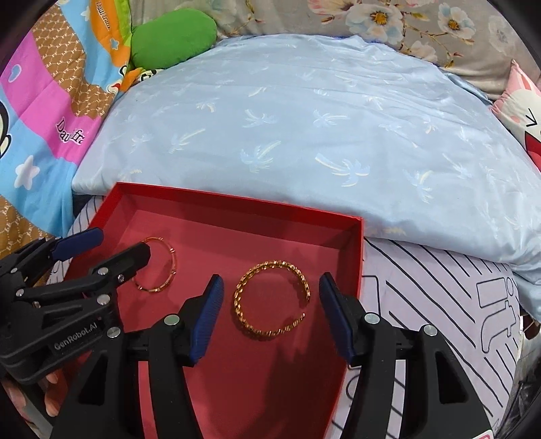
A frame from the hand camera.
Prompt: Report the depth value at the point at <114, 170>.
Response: ~20.5 cm.

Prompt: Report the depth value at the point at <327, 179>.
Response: ~17.2 cm.

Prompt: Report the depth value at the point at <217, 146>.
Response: ~20.8 cm.

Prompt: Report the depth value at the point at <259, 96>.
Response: ~26.2 cm.

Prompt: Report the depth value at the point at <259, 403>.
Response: ~11.2 cm.

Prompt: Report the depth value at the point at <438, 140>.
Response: ~20.2 cm.

